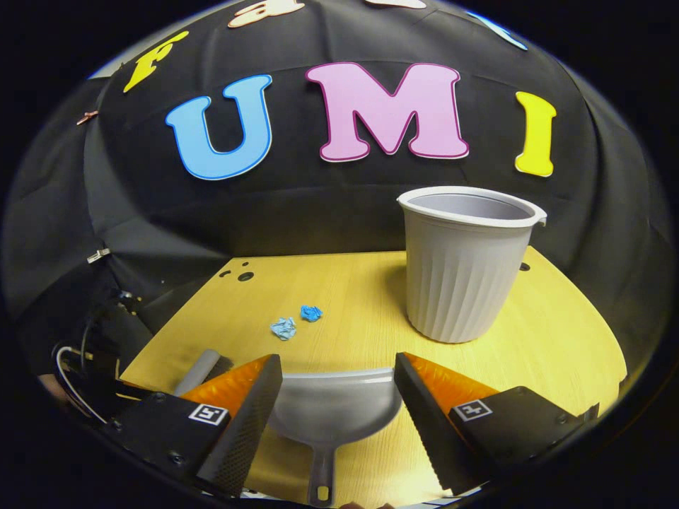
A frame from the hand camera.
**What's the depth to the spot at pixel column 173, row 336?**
About 38.0 centimeters

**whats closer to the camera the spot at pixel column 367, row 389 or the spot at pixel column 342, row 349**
The spot at pixel column 367, row 389

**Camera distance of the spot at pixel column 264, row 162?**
About 44.6 centimeters

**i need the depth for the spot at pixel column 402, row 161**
About 42.3 centimeters

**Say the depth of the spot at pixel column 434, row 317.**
About 30.0 centimeters

